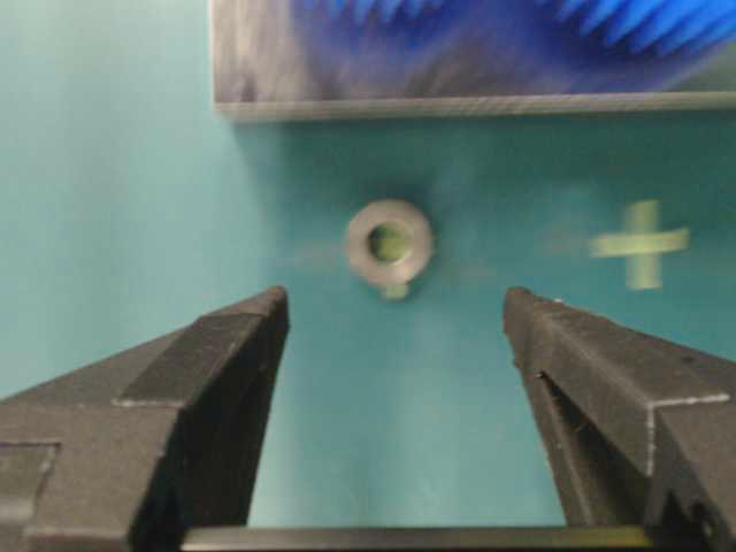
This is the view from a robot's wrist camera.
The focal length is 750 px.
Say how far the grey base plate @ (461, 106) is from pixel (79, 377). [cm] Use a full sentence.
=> A string stretched from the grey base plate @ (461, 106) to pixel (79, 377) would measure 12.1 cm.
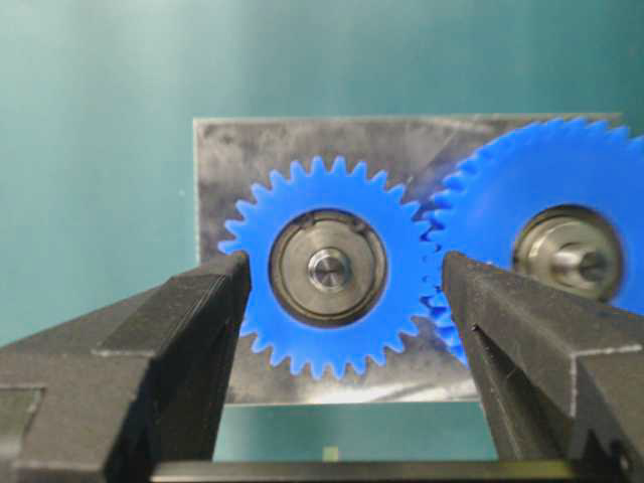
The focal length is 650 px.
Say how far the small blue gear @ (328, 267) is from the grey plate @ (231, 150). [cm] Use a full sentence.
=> A string stretched from the small blue gear @ (328, 267) to the grey plate @ (231, 150) would measure 6.9 cm.
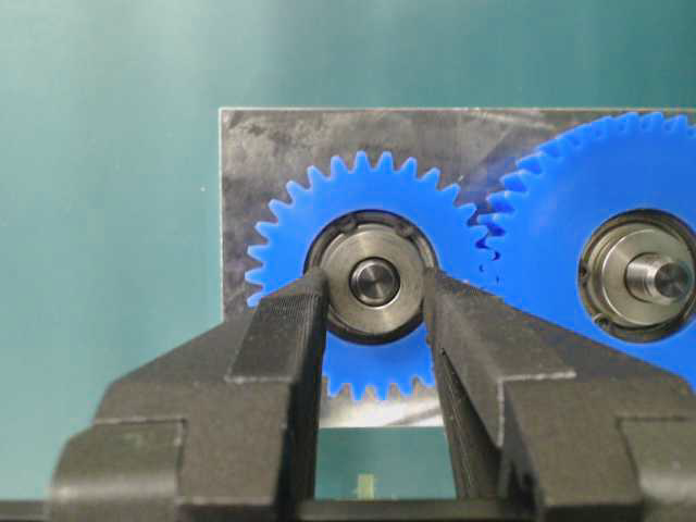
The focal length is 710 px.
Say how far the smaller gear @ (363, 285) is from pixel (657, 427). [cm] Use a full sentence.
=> A string stretched from the smaller gear @ (363, 285) to pixel (657, 427) would measure 9.5 cm.
